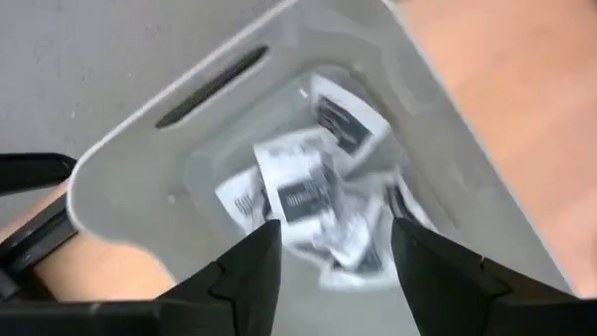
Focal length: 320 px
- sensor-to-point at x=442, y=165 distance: 18.1 cm
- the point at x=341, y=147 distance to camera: 17.9 cm
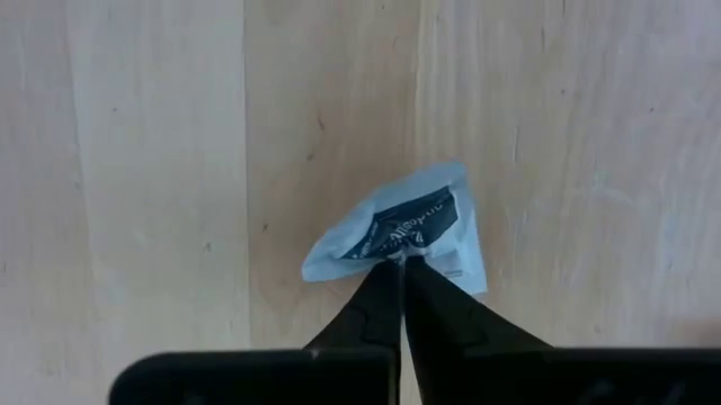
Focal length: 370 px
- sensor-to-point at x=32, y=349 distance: 10.1 cm
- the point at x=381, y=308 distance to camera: 7.2 cm
